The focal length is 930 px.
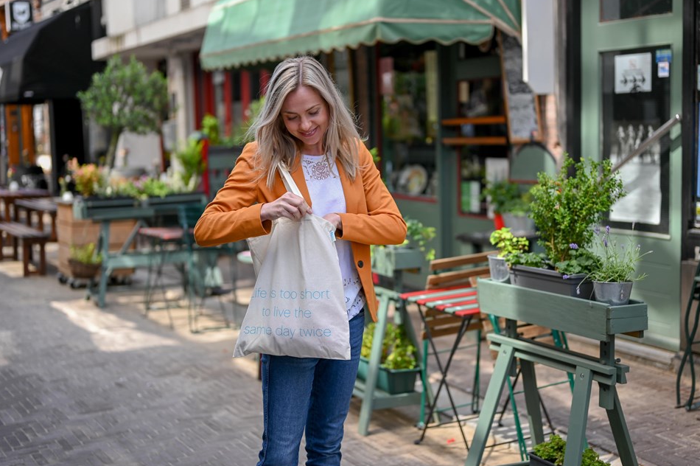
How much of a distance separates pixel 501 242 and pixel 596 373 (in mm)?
885

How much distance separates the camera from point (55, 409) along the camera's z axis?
20.7 feet

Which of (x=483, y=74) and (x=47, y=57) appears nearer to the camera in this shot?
(x=483, y=74)

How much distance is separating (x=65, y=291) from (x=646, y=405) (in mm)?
7614

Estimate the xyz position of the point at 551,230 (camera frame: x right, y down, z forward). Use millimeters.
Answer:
(913, -12, 4205)

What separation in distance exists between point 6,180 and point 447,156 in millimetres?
19034

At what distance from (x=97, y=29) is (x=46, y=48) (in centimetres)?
147

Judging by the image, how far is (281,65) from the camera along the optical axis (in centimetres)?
341

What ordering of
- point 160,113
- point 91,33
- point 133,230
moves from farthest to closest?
point 91,33, point 160,113, point 133,230

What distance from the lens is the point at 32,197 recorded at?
14.7 metres

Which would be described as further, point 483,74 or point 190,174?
point 190,174

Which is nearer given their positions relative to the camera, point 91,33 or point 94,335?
point 94,335

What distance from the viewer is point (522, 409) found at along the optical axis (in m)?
6.02

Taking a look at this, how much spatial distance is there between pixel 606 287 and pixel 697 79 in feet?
10.6

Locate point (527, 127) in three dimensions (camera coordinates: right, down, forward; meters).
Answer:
(1.57, -0.93, 8.20)

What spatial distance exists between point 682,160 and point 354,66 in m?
5.37

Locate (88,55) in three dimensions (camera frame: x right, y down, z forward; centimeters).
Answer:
(-496, -336, 1764)

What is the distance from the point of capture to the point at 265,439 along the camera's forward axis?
344 cm

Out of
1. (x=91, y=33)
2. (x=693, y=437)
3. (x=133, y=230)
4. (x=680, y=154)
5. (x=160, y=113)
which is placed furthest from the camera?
(x=91, y=33)

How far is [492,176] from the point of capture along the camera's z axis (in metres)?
9.00

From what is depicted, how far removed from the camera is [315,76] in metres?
3.35

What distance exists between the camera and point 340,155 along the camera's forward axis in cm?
354

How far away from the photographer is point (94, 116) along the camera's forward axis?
14.2 metres
